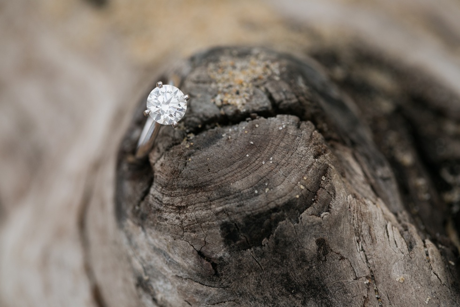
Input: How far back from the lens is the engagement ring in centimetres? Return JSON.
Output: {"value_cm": 7.5}
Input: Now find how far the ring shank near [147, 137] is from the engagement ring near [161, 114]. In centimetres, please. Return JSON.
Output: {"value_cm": 0.7}
